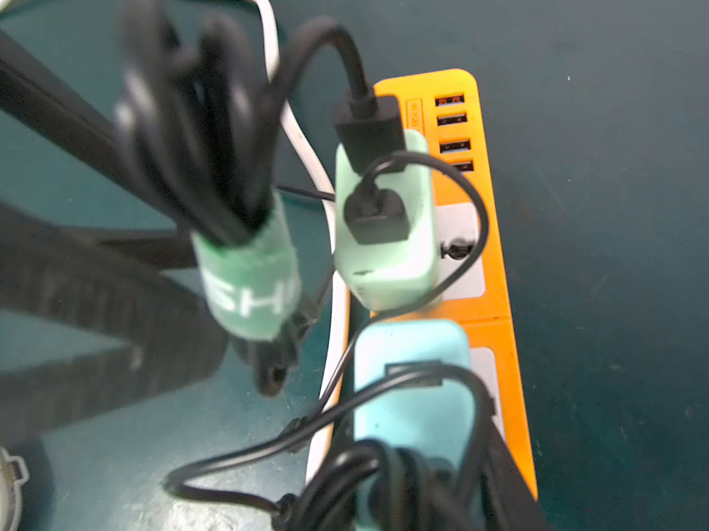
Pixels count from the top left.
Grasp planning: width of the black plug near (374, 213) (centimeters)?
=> About 1.5 centimeters.
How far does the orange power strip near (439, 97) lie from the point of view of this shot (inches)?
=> About 6.1 inches.
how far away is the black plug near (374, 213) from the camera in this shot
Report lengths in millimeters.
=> About 96 millimeters.
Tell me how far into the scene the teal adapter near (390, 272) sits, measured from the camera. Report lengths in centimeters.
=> About 10.1 centimeters.
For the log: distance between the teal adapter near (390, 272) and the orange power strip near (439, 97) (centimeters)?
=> About 8.3 centimeters.
